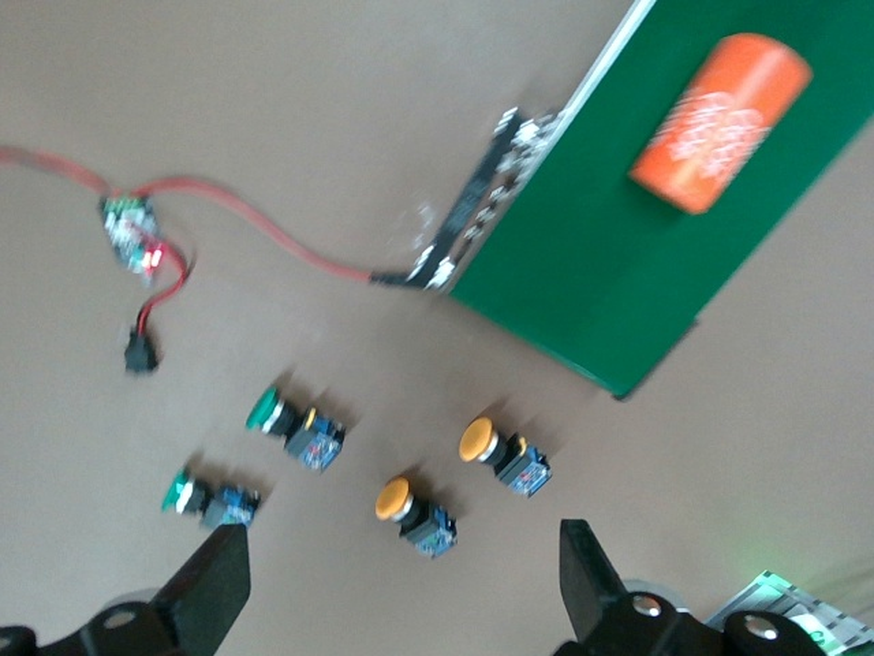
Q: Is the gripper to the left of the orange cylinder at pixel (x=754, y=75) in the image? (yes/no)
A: yes
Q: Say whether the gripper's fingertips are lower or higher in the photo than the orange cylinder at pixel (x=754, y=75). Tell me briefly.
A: In the photo, the gripper's fingertips appear lower than the orange cylinder at pixel (x=754, y=75).
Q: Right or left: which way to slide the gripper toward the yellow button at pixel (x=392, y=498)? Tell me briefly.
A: Going by the photo, left.
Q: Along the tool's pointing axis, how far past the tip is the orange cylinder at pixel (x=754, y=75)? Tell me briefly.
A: Estimated 5.0 inches.
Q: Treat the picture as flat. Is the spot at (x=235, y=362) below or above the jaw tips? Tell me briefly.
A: In the picture, the spot at (x=235, y=362) is above the jaw tips.
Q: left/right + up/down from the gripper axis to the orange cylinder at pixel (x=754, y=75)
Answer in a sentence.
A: It's 6.8 inches right and 7.4 inches up.
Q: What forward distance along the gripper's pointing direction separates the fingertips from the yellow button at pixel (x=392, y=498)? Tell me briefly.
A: 11.9 inches.
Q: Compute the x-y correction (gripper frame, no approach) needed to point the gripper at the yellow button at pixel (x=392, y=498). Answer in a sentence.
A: You'd move 1.3 inches left and 4.4 inches down.
